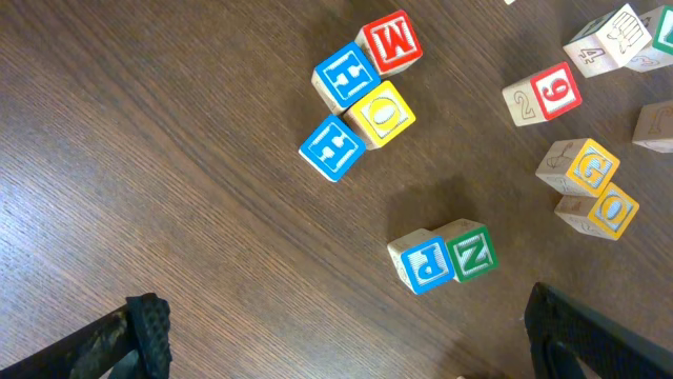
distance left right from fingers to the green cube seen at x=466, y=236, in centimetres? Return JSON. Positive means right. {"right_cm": 8.4}
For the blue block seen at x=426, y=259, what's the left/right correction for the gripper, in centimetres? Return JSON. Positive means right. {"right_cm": 5.7}
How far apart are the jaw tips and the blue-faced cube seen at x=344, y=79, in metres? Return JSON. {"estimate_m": 0.147}
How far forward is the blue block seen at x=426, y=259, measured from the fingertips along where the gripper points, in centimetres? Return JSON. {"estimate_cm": 10.5}
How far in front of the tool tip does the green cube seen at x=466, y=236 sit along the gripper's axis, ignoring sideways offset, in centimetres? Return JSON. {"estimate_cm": 11.4}
